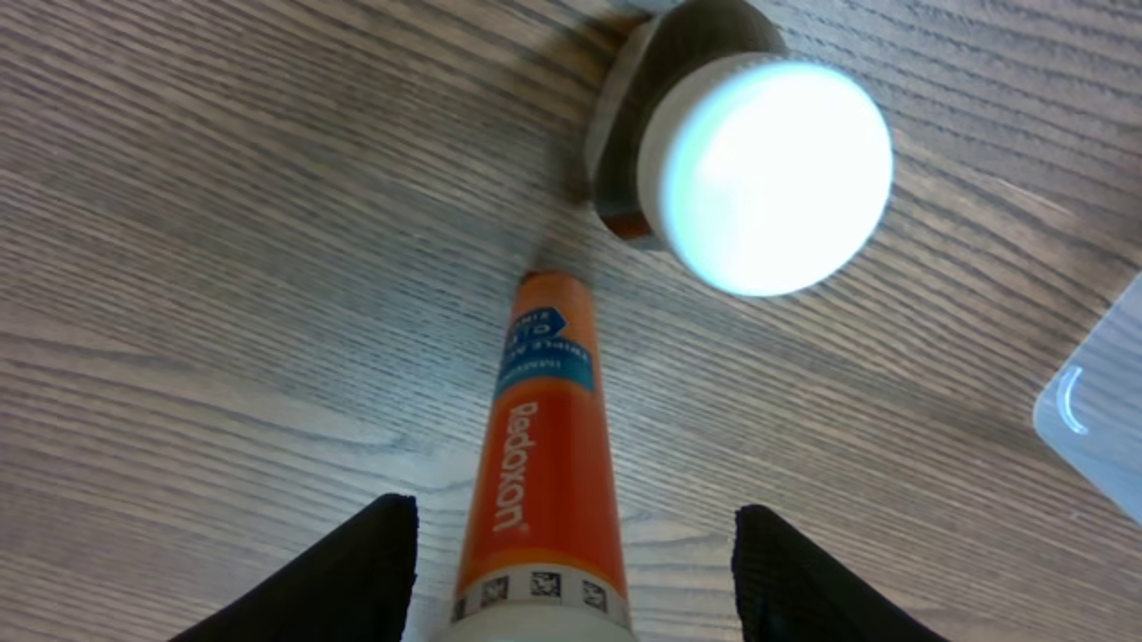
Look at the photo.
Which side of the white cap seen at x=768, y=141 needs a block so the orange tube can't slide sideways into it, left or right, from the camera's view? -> left
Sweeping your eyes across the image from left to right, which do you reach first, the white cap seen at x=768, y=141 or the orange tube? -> the orange tube
